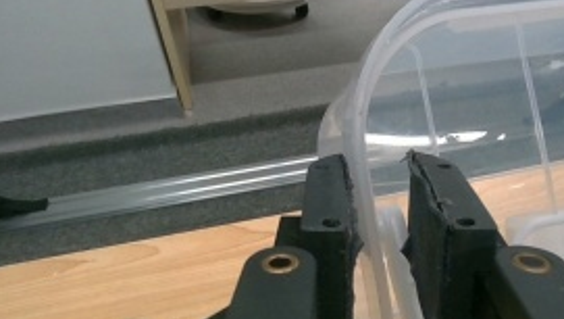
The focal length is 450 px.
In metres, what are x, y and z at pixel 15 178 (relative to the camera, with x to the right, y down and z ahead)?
(-0.704, 0.051, 1.287)

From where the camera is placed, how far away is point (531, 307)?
0.190 ft

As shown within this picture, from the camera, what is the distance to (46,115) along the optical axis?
138.0cm

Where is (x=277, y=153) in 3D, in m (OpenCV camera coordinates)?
(-0.008, -0.017, 1.285)

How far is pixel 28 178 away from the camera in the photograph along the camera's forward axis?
50.54 inches

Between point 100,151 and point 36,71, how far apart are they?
0.256m

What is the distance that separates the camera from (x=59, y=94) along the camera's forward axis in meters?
1.312

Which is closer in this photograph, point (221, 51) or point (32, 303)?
point (32, 303)

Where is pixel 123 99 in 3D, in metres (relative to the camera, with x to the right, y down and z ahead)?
(-0.447, -0.173, 1.354)

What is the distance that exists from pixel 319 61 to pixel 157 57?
55.9 centimetres

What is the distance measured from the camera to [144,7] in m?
1.177

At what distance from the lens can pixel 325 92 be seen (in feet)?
4.749

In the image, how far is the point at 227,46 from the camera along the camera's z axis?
1.682 m

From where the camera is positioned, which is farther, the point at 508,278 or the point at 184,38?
the point at 184,38

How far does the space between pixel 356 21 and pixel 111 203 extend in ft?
3.690

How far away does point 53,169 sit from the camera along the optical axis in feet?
4.260

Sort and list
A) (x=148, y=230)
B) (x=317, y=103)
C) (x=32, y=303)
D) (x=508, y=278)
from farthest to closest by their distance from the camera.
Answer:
(x=317, y=103), (x=148, y=230), (x=32, y=303), (x=508, y=278)

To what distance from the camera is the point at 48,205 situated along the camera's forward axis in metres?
1.189

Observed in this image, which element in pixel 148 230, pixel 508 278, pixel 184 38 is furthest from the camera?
pixel 184 38

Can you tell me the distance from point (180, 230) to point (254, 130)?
0.386 metres

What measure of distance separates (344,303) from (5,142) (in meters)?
1.527

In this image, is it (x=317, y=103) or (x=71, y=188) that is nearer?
(x=71, y=188)

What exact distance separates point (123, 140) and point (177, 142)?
0.515 ft
